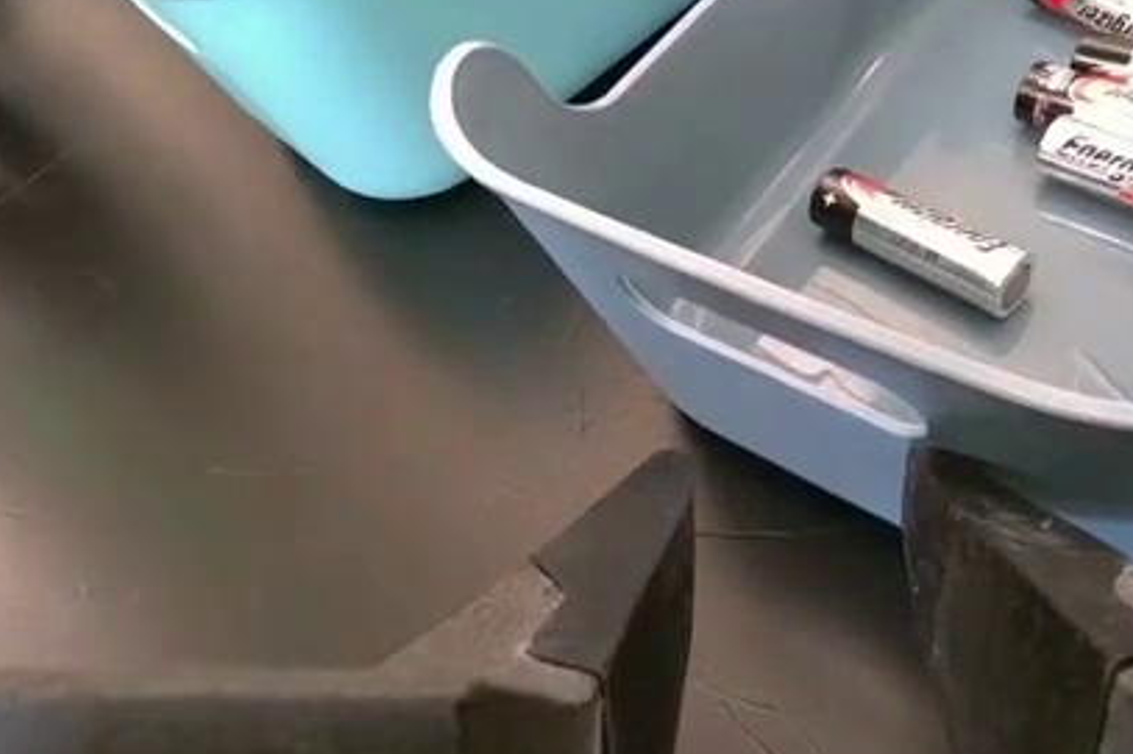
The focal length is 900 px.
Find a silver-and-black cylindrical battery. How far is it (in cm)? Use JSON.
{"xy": [978, 265], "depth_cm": 17.3}
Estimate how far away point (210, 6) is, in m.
0.20
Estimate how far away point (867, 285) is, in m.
0.19
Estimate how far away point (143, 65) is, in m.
0.34
